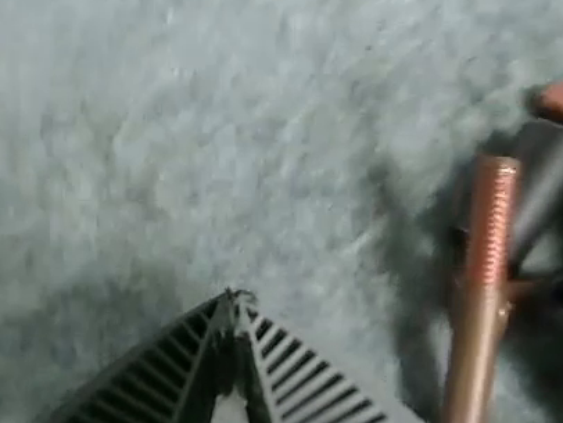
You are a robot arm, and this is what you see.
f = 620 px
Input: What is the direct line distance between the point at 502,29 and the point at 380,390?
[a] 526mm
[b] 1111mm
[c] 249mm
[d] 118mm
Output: d
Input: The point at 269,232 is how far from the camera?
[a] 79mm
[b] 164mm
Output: b
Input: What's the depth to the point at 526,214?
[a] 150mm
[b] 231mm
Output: a
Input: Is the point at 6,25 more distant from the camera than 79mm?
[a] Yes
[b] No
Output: a
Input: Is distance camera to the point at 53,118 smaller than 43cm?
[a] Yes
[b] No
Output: a
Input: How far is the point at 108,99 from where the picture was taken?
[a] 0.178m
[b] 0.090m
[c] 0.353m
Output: a
